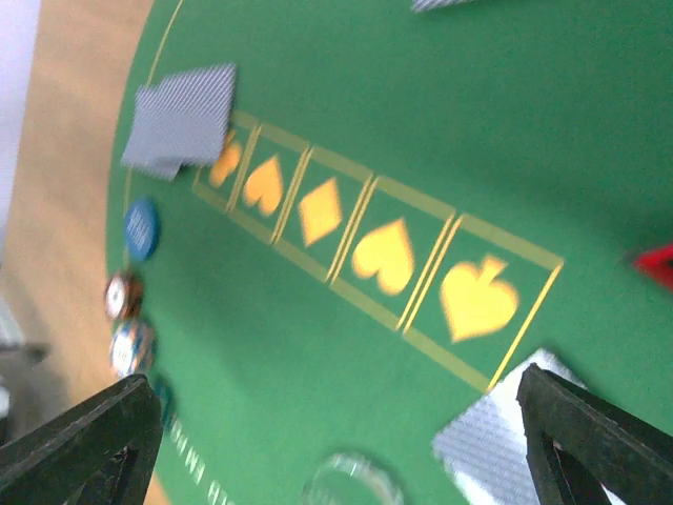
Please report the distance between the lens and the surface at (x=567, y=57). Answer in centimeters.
14.5
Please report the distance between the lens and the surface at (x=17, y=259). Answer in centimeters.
52.3
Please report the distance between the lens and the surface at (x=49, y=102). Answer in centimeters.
46.0
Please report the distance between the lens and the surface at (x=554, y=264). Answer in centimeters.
14.7
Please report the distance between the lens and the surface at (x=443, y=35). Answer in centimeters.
17.4
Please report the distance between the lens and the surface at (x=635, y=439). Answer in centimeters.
6.1
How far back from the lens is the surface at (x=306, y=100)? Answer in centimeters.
22.0
